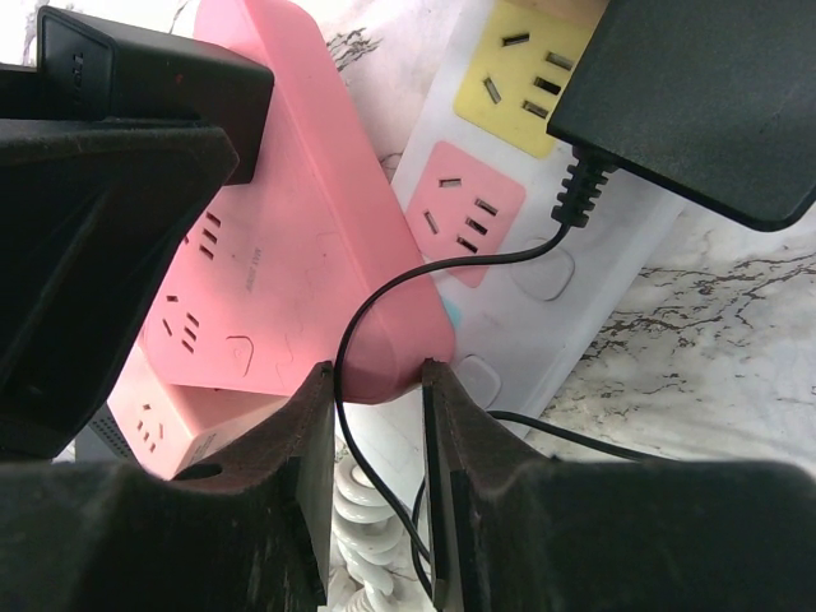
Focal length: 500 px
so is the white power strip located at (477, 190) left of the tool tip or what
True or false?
false
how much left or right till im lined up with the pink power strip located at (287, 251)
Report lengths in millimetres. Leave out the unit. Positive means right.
-31
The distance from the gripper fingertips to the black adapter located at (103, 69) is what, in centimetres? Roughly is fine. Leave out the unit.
10
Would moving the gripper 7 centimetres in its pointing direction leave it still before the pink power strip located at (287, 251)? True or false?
false
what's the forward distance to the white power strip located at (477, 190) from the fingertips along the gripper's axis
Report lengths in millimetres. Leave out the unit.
35
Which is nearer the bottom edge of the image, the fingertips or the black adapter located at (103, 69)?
the fingertips
